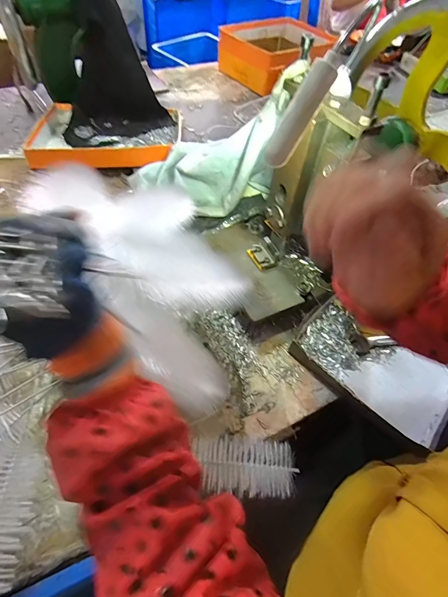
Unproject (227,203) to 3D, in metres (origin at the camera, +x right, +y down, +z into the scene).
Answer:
(0.006, -0.168, 0.585)

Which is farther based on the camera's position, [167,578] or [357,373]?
[357,373]

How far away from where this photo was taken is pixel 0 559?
33.0 centimetres

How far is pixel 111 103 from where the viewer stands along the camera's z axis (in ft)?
2.849

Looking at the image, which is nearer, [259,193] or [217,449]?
[217,449]

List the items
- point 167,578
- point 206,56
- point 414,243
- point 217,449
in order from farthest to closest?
point 206,56, point 217,449, point 167,578, point 414,243

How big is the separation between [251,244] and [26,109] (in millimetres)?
805

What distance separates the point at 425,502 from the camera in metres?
0.233

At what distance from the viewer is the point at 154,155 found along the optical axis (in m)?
0.712

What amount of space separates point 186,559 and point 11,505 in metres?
0.252

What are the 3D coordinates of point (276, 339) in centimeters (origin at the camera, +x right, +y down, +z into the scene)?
(8.8, 6.9, 54.8)

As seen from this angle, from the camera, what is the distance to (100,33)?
755 mm

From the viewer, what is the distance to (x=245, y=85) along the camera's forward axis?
1089 millimetres

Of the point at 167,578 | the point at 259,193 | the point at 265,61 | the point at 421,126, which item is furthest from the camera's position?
the point at 265,61

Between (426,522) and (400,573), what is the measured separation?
38mm

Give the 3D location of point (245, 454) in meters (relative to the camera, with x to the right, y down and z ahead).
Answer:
(0.026, 0.192, 0.405)

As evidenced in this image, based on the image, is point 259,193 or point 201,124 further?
point 201,124

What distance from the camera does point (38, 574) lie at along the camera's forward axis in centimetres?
35.7

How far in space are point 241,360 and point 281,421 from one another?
4.18 inches

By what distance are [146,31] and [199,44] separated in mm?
660

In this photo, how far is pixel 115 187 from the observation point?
27.17 inches

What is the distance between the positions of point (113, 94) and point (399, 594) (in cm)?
103.8

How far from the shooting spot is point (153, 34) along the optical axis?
7.214 feet
